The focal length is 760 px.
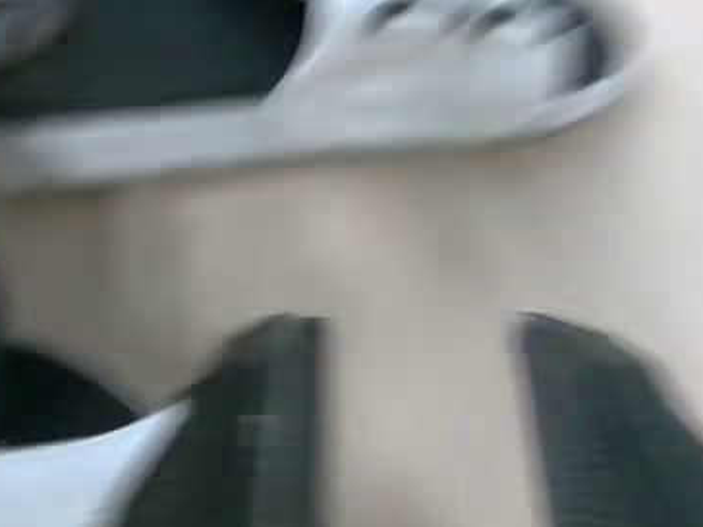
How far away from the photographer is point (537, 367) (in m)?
0.095

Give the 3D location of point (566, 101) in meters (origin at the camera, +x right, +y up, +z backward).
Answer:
(0.078, 0.058, -0.274)

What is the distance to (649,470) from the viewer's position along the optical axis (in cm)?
6.7

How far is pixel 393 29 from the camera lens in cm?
22.7

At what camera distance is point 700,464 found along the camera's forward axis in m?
0.069

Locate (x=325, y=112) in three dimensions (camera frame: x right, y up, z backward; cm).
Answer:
(-0.9, 4.8, -24.2)

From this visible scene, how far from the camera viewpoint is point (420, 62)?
23.9 cm

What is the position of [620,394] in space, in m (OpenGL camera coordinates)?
(0.027, -0.013, -0.077)

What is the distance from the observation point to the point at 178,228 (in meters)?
0.237

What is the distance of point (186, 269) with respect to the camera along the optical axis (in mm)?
228

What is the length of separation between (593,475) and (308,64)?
0.177 metres

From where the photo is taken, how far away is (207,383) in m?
0.076

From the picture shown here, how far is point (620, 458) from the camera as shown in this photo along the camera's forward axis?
0.071m
